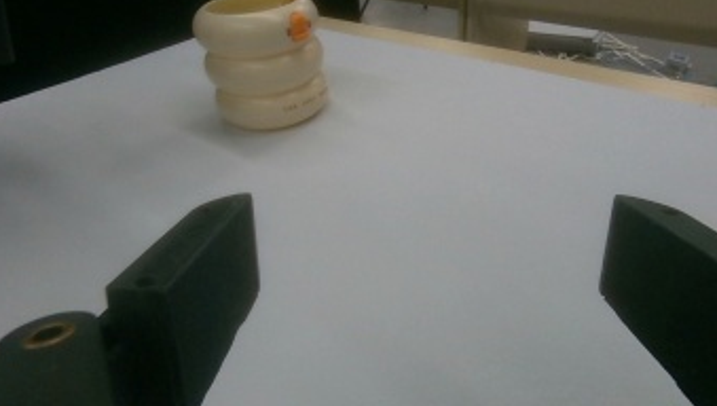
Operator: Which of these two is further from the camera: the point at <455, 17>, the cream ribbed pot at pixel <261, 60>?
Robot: the point at <455, 17>
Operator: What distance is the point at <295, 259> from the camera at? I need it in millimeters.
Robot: about 278mm
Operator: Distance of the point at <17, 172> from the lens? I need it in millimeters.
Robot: about 384mm
